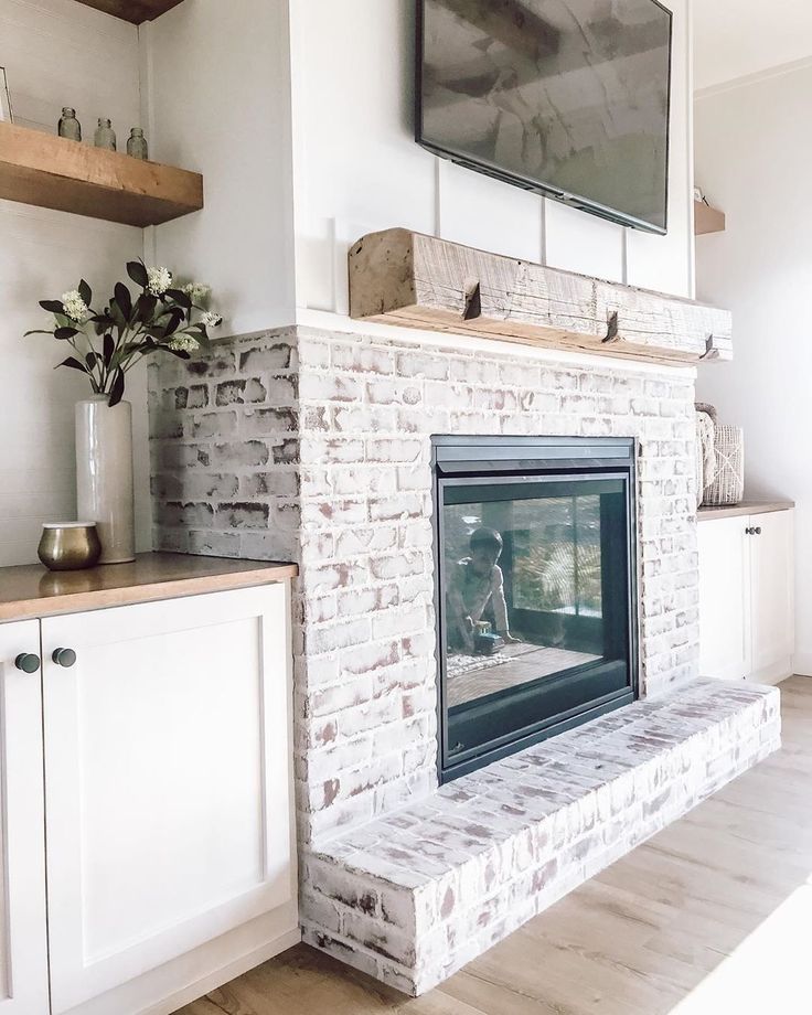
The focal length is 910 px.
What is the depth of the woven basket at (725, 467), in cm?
384.8
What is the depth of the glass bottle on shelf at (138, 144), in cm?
208.6
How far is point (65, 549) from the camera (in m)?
1.86
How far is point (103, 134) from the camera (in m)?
2.02
